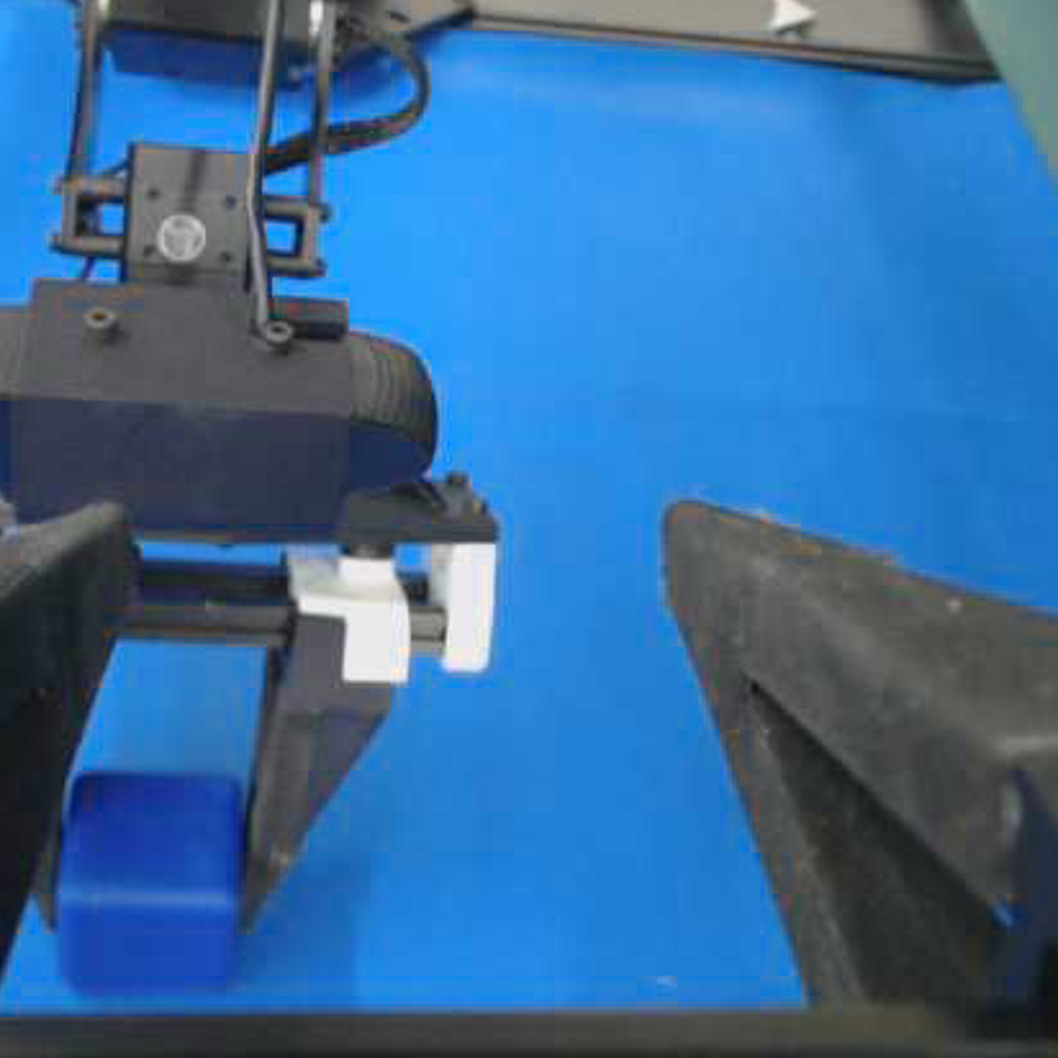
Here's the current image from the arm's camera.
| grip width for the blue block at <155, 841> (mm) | 39 |
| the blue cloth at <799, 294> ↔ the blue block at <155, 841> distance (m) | 0.383 |
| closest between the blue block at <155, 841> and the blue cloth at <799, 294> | blue block |
